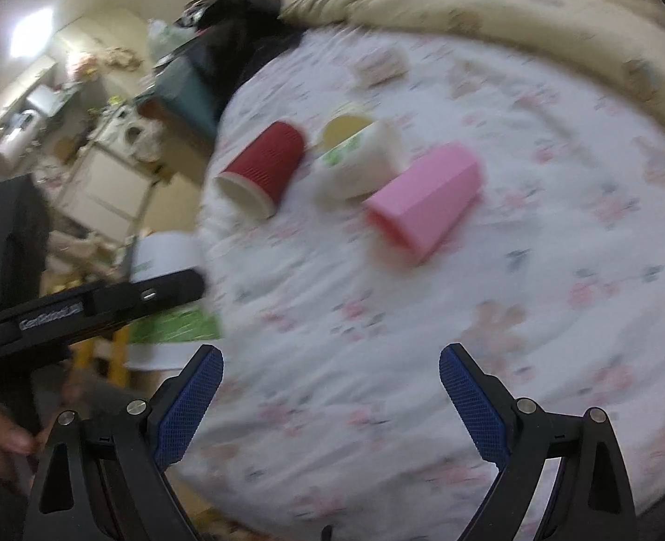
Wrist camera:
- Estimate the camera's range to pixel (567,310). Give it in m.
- 0.156 meters.
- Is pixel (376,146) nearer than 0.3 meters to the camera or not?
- Yes.
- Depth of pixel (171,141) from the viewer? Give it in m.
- 0.738 meters.
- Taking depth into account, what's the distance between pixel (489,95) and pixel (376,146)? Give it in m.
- 0.188 meters.
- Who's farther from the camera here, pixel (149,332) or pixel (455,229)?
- Pixel (455,229).
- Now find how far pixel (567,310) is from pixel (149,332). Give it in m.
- 0.276 meters.
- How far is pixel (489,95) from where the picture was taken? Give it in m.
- 0.260 meters.
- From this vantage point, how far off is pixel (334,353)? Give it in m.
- 0.241 meters.
